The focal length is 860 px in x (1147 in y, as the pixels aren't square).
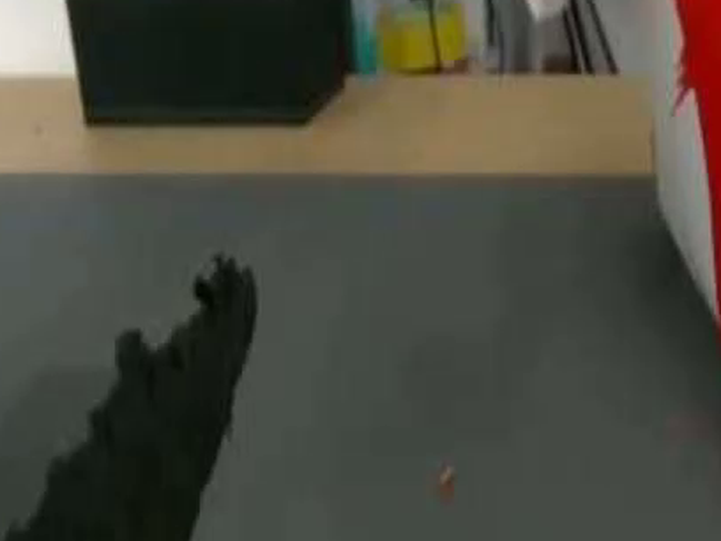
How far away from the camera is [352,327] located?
0.46 m

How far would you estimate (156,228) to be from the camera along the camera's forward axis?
1.971 ft

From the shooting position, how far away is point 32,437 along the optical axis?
9.1 cm

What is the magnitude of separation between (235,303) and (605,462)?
0.850ft

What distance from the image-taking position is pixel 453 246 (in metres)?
0.54

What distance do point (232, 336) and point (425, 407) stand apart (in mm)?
286

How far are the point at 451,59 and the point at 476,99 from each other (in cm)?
33.7

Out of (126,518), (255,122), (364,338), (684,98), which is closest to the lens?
(126,518)

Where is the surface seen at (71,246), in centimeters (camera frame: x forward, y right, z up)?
(58.9, -17.5, 1.1)

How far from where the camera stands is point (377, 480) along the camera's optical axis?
0.36 meters

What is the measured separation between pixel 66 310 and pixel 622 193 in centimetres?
34.9

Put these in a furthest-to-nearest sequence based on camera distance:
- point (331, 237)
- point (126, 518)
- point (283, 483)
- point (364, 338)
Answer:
1. point (331, 237)
2. point (364, 338)
3. point (283, 483)
4. point (126, 518)

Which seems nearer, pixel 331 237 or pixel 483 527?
pixel 483 527

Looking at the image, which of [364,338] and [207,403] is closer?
[207,403]

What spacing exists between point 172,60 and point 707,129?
0.56 m

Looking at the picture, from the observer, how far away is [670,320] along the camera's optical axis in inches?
16.86

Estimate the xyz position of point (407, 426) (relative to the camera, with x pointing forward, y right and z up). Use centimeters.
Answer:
(38.4, 2.2, -5.2)

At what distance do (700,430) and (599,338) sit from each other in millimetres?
82

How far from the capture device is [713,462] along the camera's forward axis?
1.083 ft

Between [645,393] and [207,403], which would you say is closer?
[207,403]

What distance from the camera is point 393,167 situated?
66.4cm

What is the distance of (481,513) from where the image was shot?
330 millimetres

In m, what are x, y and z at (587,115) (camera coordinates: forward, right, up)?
(0.730, 0.197, 0.101)
